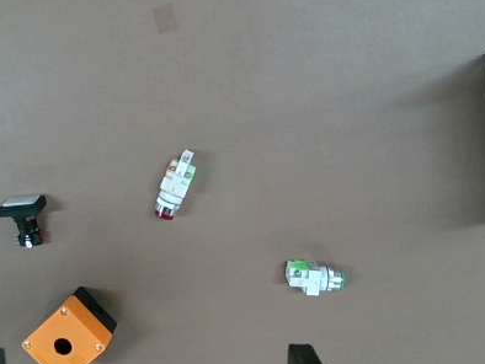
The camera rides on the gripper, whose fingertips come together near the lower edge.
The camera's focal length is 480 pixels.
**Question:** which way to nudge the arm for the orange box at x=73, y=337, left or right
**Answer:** left

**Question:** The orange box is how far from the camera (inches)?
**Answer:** 21.9

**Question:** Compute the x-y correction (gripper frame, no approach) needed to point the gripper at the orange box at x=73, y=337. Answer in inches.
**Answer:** left 4.5, then down 6.3

